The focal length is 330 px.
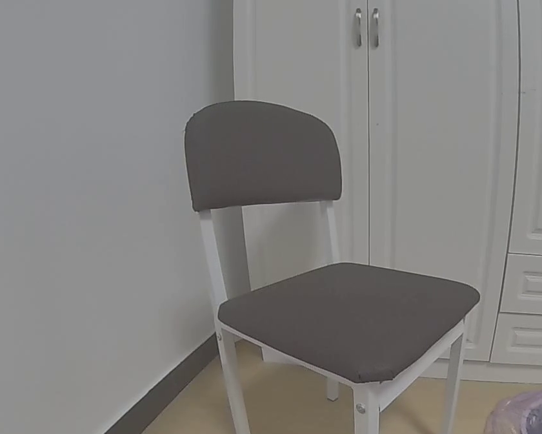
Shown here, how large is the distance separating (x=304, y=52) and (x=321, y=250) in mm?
575

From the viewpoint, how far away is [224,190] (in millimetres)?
628

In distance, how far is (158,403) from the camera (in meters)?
0.93

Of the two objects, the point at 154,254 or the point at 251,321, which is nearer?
the point at 251,321

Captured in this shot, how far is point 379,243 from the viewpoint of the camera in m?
0.93

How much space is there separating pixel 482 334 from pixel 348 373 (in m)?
0.74

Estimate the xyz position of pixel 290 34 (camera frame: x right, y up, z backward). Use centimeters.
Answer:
(3.4, 52.8, -95.6)

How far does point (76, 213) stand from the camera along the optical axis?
78.2 cm

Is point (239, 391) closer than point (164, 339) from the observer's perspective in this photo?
Yes

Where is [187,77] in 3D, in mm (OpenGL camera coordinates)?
(-295, 481, -1179)

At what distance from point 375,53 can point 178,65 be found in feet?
2.08

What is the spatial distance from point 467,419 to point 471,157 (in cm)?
73.1

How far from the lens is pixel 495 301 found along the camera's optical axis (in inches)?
31.56

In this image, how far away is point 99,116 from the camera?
850 mm

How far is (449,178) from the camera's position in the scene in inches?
32.59

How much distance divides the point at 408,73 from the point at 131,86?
0.74 m

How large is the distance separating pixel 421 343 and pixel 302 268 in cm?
65.1

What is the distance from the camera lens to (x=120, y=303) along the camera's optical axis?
0.88 m

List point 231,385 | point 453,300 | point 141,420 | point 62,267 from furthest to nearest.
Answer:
point 141,420 > point 62,267 > point 231,385 > point 453,300

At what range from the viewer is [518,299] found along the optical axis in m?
0.77

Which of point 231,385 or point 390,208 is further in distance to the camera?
point 390,208

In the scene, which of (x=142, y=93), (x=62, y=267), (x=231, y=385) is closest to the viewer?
(x=231, y=385)

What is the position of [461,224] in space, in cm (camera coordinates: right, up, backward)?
(51.3, 0.1, -82.7)
